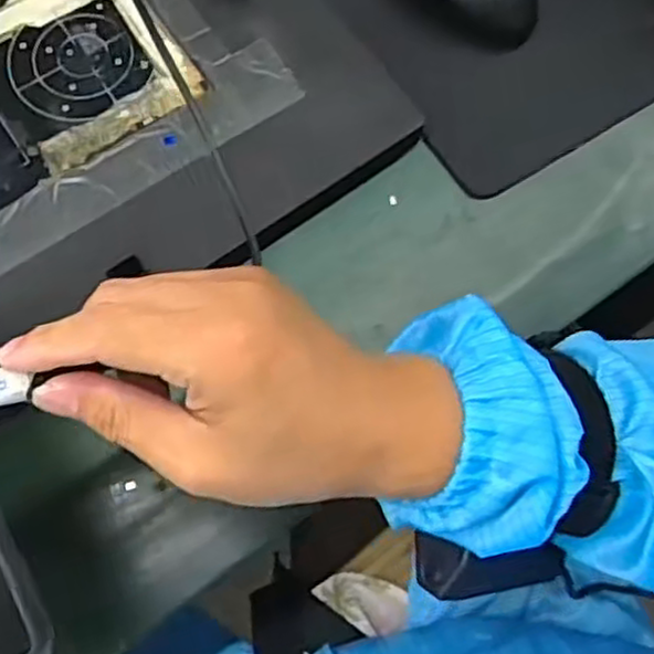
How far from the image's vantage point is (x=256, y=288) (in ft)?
0.916

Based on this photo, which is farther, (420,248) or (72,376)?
(420,248)

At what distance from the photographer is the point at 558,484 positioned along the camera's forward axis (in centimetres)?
31.0

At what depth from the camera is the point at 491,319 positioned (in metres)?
0.324

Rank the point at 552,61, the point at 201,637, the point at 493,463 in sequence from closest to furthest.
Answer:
the point at 493,463, the point at 552,61, the point at 201,637

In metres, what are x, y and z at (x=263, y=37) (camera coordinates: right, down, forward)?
(-0.039, -0.177, 0.458)

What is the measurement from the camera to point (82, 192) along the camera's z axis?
16.83 inches

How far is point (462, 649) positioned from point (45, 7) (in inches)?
17.73

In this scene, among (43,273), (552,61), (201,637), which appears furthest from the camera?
(201,637)

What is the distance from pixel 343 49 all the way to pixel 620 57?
0.189 metres

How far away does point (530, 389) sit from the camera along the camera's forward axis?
0.311 m

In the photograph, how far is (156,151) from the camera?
43.7 cm

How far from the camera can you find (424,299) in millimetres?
449

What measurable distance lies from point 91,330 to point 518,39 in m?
0.359

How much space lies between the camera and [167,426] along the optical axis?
0.912ft

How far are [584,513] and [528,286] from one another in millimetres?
151

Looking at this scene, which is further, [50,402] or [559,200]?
[559,200]

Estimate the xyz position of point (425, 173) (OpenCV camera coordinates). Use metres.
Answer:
(0.059, -0.094, 0.470)

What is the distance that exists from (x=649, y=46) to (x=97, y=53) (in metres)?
0.353

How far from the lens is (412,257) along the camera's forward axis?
0.456 meters

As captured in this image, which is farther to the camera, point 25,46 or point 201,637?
point 201,637

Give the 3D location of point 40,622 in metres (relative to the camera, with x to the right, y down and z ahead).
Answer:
(-0.100, 0.101, 0.276)

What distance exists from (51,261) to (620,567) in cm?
31.7
